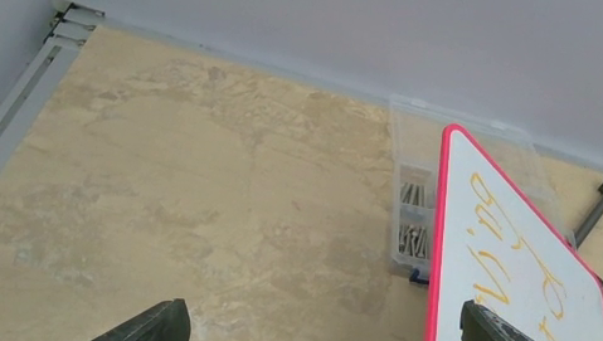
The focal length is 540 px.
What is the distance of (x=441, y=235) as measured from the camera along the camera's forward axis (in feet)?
1.193

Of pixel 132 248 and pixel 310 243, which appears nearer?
pixel 132 248

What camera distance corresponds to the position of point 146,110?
0.626m

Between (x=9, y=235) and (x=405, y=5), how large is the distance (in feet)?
1.559

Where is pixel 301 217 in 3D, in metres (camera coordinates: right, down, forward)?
(0.001, 0.050, 0.574)

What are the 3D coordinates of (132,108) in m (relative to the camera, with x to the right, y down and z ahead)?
(-0.184, -0.066, 0.623)

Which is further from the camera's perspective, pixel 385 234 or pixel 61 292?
pixel 385 234

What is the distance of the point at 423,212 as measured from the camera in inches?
22.72

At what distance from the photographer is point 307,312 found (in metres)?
0.505

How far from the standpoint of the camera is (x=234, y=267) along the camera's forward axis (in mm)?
521

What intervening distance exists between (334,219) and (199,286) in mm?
161

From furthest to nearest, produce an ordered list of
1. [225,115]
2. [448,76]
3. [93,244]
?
[448,76]
[225,115]
[93,244]

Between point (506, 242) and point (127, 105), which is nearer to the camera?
point (506, 242)

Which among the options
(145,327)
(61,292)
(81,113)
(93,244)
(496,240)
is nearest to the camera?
(145,327)

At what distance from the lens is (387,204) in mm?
608

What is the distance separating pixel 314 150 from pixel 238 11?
199 mm

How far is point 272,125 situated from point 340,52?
0.453 ft

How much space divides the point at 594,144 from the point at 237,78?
0.494m

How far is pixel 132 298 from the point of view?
483 millimetres

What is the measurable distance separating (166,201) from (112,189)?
0.053m

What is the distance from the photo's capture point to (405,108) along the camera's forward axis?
715mm

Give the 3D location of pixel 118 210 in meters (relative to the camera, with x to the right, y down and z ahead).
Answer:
(-0.175, 0.040, 0.537)

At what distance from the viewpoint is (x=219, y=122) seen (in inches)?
24.97
